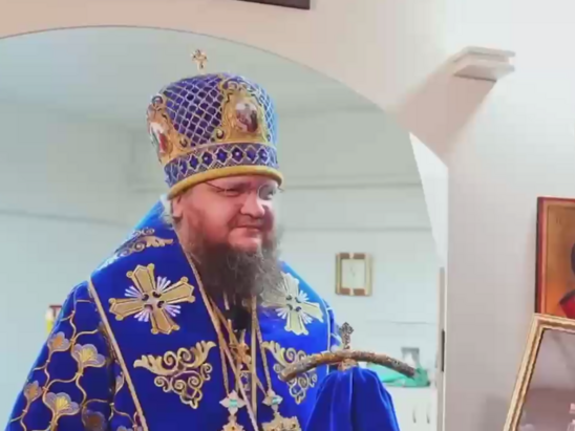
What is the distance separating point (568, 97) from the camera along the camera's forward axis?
78.3 inches

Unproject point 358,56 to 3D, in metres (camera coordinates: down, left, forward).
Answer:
(-0.32, -0.14, 1.86)

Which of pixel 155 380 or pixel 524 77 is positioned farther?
pixel 524 77

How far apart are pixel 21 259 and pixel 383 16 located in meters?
2.34

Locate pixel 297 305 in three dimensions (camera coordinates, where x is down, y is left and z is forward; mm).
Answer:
(155, -17, 1570)

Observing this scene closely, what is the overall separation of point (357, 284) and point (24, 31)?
2.33 m

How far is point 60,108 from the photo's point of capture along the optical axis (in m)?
3.83

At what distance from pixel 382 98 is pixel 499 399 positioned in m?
0.67

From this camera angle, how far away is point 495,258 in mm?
1919

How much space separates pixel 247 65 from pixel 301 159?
0.91m

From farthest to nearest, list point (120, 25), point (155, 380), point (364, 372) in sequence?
point (120, 25) > point (155, 380) > point (364, 372)

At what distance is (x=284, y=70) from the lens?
10.1 feet

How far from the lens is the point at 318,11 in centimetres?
184

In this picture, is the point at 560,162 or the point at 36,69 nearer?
the point at 560,162

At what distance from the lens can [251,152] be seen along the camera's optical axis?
1432mm

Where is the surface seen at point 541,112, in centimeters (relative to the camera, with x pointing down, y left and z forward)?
(-22, -54, 198)

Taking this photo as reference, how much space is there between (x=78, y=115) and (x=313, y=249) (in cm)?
118

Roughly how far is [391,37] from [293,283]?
61 cm

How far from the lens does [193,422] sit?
1.38 meters

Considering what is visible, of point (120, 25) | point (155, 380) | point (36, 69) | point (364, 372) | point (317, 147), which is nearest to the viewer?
point (364, 372)

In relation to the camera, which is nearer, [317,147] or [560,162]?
[560,162]

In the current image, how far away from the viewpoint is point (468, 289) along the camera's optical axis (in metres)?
1.90

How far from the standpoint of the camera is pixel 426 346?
3.59 m
